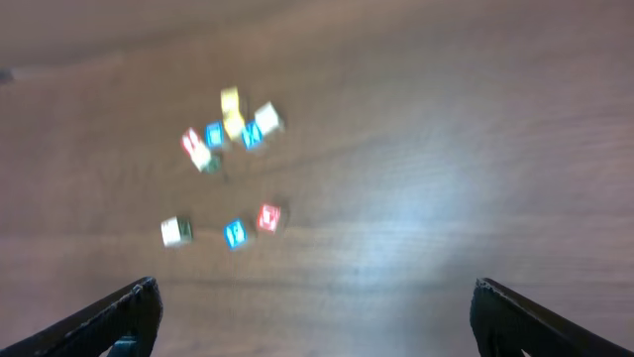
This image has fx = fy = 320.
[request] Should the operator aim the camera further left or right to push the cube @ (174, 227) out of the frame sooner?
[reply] Right
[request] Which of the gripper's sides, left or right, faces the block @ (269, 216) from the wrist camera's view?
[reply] Left
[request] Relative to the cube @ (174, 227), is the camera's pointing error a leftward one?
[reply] No
